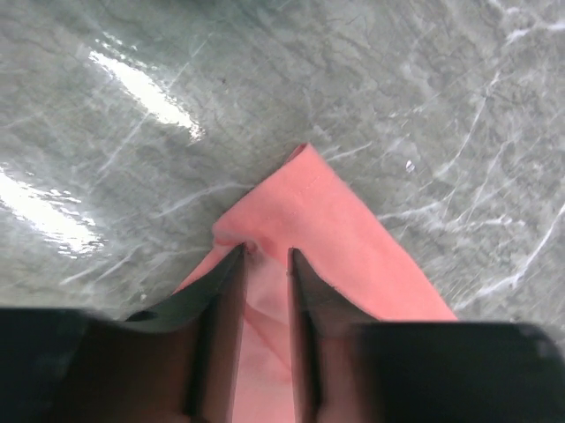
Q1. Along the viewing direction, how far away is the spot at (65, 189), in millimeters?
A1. 164 mm

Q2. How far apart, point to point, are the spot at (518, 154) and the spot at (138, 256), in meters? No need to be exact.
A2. 0.27 m

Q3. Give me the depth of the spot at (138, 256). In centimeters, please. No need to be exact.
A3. 18 cm

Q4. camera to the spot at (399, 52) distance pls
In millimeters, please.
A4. 207 mm

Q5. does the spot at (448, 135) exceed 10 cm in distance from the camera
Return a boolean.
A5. true

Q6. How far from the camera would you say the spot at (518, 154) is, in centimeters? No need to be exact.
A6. 25 cm

